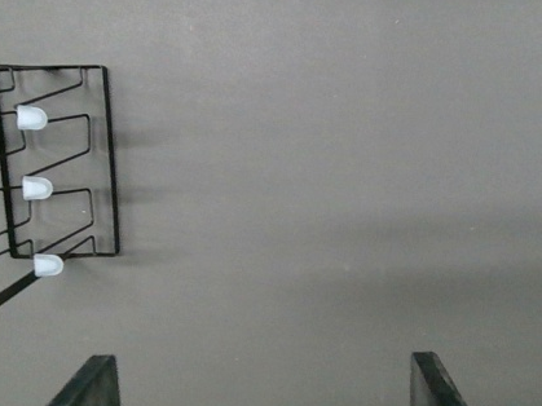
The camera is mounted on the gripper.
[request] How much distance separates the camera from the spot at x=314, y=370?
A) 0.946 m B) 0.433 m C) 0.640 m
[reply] C)
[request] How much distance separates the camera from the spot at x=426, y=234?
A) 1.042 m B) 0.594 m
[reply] B)
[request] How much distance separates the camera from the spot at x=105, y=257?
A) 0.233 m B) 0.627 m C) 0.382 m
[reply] B)
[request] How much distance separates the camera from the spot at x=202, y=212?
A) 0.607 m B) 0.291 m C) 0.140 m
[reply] A)
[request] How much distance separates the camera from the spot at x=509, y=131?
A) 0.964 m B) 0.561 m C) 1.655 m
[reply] B)
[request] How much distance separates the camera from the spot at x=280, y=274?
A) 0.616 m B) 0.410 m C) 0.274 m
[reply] A)
